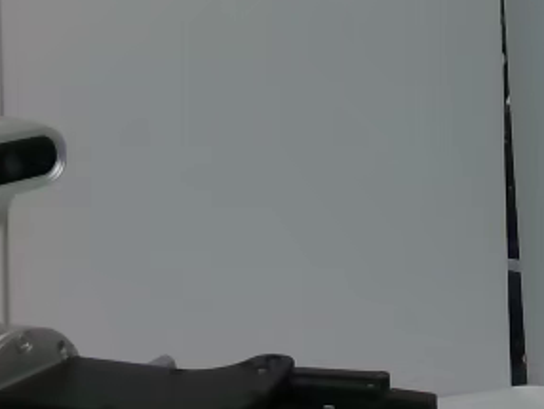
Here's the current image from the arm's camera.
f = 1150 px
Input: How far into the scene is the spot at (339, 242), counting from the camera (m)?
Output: 0.930 m
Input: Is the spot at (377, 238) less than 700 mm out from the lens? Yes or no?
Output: No
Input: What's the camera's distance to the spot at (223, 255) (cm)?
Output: 89.8 cm
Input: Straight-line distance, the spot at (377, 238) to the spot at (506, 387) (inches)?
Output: 6.9 in
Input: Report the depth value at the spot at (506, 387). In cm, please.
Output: 97.8 cm
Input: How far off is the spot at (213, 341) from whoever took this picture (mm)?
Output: 897 mm
